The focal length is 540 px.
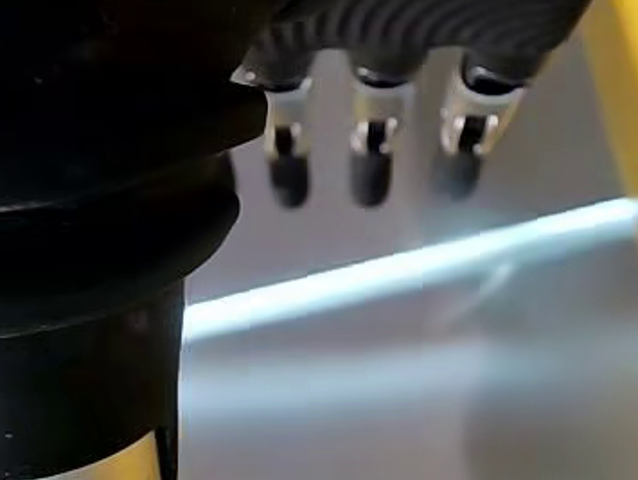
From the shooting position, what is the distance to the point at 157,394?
7.9cm

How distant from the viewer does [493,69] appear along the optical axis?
13.9cm

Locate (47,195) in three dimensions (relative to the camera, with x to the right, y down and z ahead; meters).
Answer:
(-0.026, -0.004, 0.052)

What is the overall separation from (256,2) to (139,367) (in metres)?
0.050

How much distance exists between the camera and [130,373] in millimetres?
74

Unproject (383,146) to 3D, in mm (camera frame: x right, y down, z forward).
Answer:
(18, -26, 151)

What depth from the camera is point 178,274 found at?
0.068 m

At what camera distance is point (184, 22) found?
2.31 inches

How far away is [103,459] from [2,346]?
2.3 cm

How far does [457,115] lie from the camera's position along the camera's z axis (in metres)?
0.165

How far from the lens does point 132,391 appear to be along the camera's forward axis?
75mm

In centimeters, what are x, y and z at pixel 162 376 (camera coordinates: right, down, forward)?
(-2.3, 2.1, 8.0)

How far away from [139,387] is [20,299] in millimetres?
26

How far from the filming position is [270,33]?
0.313 feet

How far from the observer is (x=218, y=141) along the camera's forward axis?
0.211ft

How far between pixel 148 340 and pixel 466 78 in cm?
11.4
